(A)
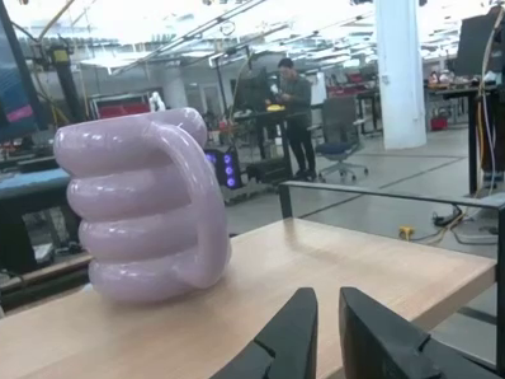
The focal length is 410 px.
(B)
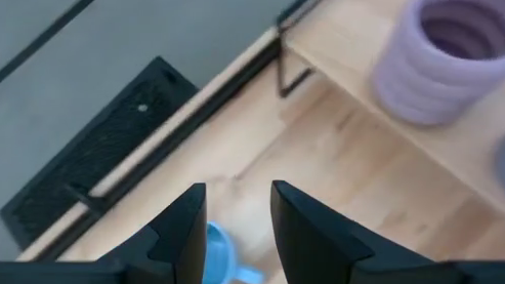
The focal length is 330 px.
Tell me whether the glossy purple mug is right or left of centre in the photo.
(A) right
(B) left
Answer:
A
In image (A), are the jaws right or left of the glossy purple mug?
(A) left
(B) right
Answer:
B
